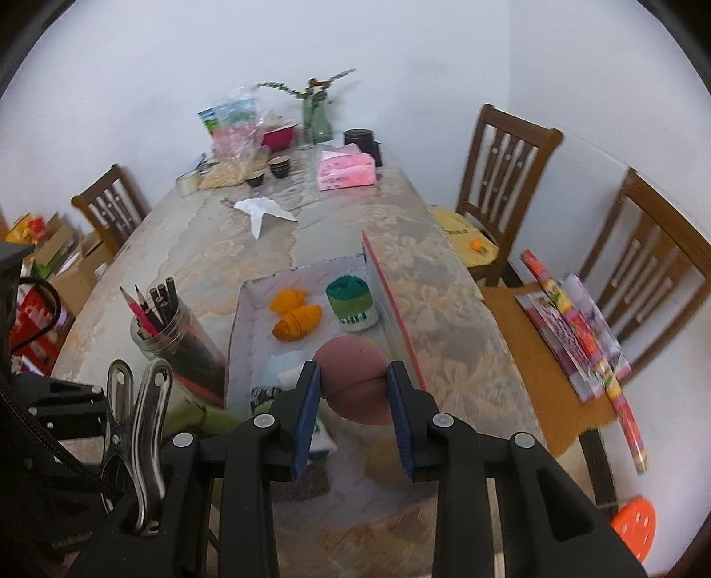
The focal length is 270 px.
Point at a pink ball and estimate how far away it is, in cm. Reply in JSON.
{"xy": [353, 383], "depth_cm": 11.8}
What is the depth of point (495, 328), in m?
0.311
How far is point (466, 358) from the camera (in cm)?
28.7
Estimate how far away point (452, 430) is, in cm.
7.1
